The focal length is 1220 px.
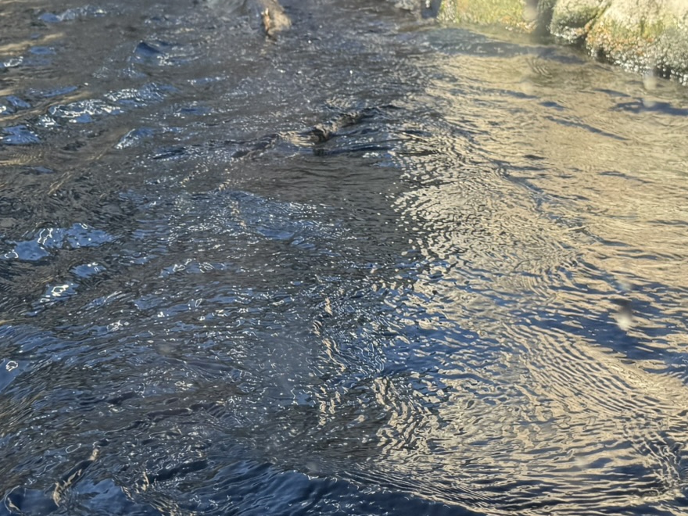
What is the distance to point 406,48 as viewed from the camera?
548cm

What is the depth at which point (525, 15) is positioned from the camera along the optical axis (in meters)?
5.74

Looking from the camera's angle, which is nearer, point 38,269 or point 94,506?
point 94,506

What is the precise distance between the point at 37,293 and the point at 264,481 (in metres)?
0.94

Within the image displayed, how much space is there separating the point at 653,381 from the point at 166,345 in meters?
0.99

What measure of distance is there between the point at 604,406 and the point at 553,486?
328mm

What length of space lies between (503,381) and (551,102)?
2346 millimetres

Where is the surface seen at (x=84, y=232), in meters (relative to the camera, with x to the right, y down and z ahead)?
(-0.68, -0.07, 3.16)

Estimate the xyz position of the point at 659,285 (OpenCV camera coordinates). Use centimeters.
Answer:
(75, 6, 294)

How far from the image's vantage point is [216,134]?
4071mm

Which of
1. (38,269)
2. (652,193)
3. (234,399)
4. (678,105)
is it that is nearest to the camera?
(234,399)

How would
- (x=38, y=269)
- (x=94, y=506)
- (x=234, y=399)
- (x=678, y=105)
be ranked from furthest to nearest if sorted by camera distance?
(x=678, y=105)
(x=38, y=269)
(x=234, y=399)
(x=94, y=506)

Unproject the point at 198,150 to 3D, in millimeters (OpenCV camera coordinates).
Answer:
(-467, -345, 3881)

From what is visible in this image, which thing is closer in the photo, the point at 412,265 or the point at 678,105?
the point at 412,265

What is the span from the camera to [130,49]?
5.25m

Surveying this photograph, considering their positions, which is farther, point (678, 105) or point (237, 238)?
point (678, 105)

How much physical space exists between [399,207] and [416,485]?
4.76 feet

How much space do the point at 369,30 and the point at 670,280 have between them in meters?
3.21

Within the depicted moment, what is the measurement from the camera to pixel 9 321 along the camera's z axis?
264 cm

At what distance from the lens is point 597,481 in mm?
2130

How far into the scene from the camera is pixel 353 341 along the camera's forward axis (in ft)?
8.59

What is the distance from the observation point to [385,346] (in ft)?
8.53

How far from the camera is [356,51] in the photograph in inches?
213
